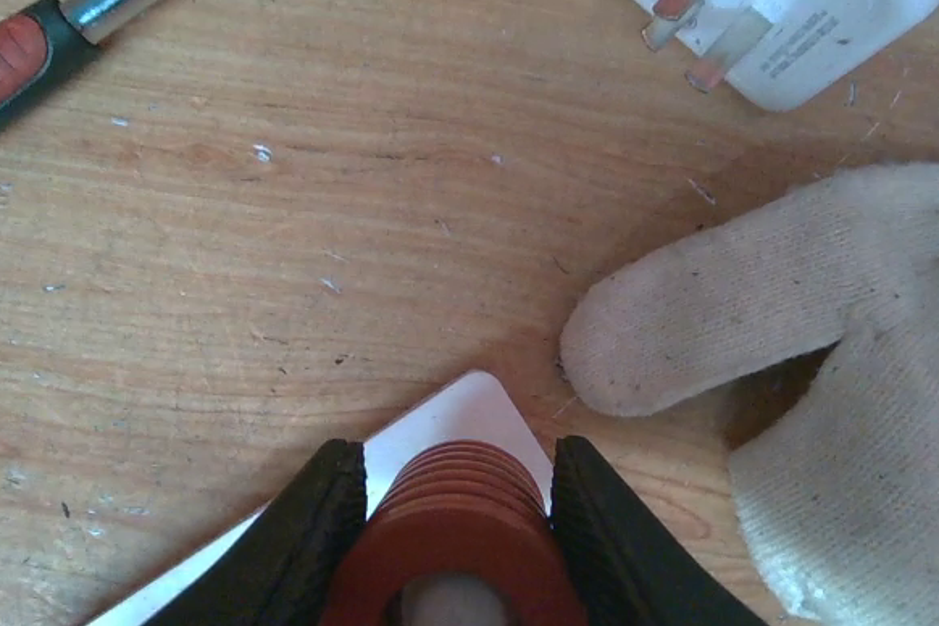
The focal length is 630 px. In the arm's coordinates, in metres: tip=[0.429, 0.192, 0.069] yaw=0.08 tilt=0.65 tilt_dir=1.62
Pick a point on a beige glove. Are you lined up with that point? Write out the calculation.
Beige glove: pixel (855, 492)
Where the gripper would land if lowered vertically: (460, 467)
Gap right in the picture ≈ 0.076 m
Gap up in the picture ≈ -0.009 m
Picture right, in the arm's axes = (cos(yaw), sin(yaw)) = (cos(0.08), sin(0.08)) = (0.997, 0.080)
Picture up, in the arm's axes = (-sin(yaw), cos(yaw)) = (-0.080, 0.997)
Move = gap right * picture right + gap up * picture up = 0.076 * (0.997, 0.080) + (-0.009) * (-0.080, 0.997) = (0.076, -0.003) m
Target = tip + move = (0.429, 0.192) + (0.076, -0.003) = (0.505, 0.189) m
Length of the move = sqrt(0.076^2 + (-0.003)^2) = 0.076 m
Lined up (within 0.02 m)? 0.076 >= 0.02, so no
